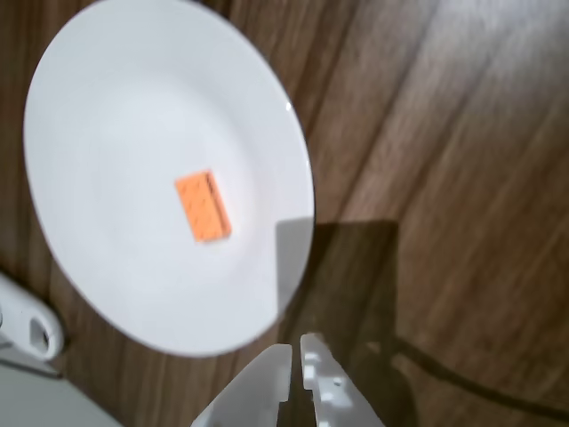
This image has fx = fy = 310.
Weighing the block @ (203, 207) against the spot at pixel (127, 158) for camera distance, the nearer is the block @ (203, 207).
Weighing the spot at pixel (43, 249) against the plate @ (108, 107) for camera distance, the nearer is the plate @ (108, 107).
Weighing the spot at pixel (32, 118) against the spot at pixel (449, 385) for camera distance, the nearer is the spot at pixel (449, 385).
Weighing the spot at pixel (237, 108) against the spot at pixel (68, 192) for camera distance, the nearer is the spot at pixel (237, 108).
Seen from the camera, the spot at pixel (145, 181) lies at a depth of 0.18 m.
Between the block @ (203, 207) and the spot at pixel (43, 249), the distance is 0.18 m.
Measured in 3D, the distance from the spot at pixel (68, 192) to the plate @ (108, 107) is 0.07 m.
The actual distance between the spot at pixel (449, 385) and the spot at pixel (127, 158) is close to 0.21 m.
